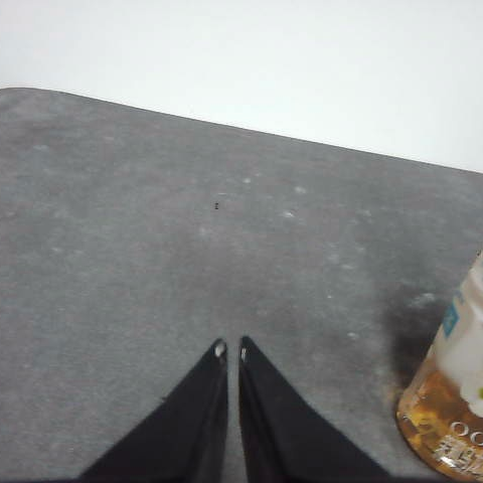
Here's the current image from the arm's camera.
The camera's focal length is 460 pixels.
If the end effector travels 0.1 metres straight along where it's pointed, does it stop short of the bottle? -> No
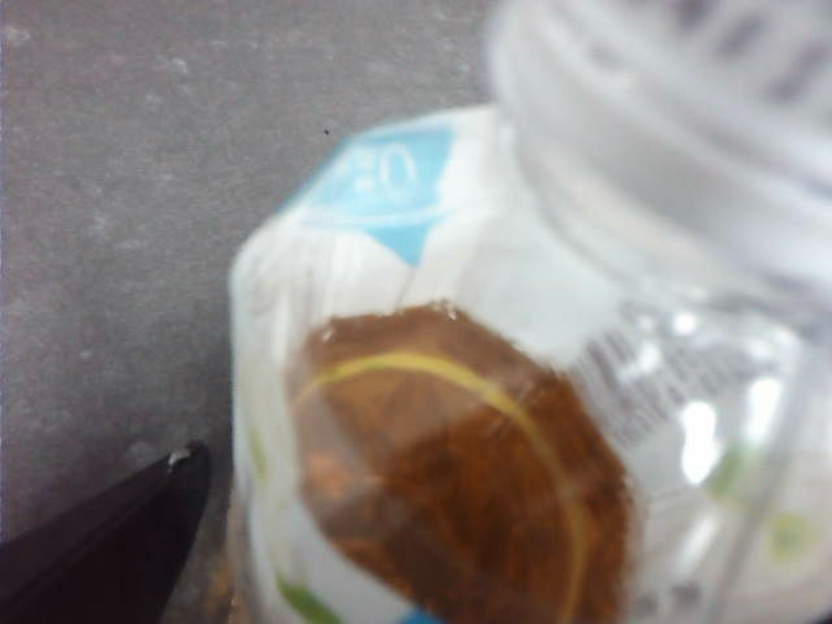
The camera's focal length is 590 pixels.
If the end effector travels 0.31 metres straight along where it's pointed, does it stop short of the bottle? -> No
